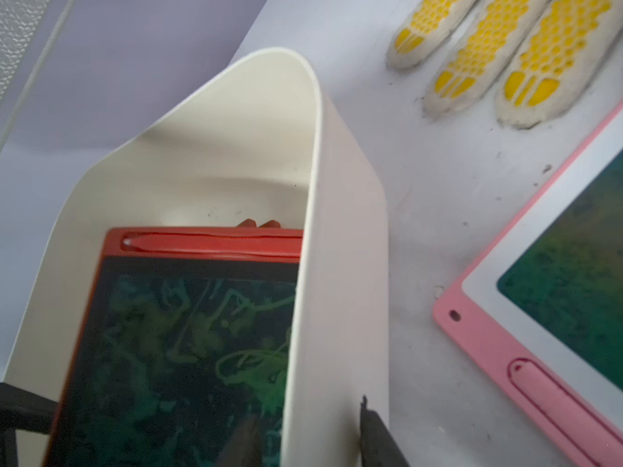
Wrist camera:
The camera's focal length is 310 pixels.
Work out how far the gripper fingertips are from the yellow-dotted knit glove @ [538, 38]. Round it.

About 17 centimetres from the yellow-dotted knit glove @ [538, 38].

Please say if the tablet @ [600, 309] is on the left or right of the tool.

Right, that's it.

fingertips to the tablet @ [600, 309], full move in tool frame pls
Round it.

Using the gripper's own axes, the move from the fingertips to the tablet @ [600, 309] is 10 centimetres right, 3 centimetres up and 2 centimetres forward.

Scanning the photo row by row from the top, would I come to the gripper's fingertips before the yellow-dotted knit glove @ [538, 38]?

No.

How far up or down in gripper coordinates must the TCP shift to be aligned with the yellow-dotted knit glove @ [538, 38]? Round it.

The up/down move of the end effector in its own frame that lines it up with the yellow-dotted knit glove @ [538, 38] is 11 centimetres up.

